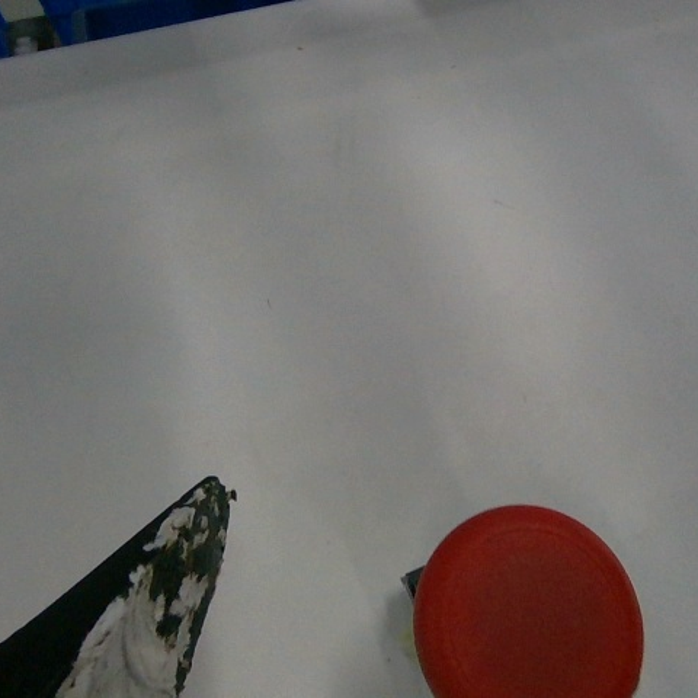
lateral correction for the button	0.8 cm right
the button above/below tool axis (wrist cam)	1.0 cm down
